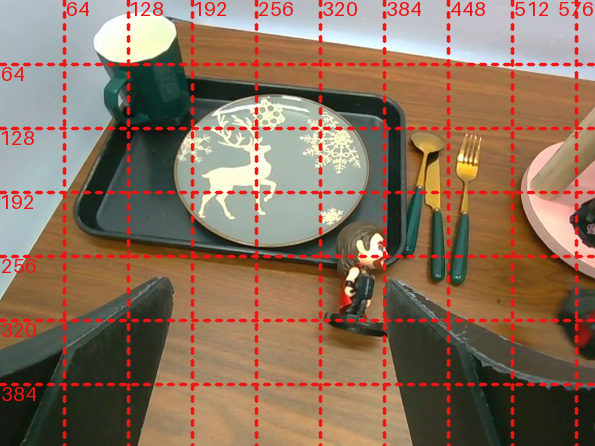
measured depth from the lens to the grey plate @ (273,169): 0.457m
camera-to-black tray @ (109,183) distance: 0.452m
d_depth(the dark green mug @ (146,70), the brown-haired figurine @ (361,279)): 0.065m
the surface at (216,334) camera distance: 0.369m
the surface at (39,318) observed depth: 0.375m
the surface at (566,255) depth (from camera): 0.388m
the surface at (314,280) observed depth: 0.397m
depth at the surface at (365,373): 0.352m
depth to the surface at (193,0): 0.605m
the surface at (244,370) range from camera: 0.352m
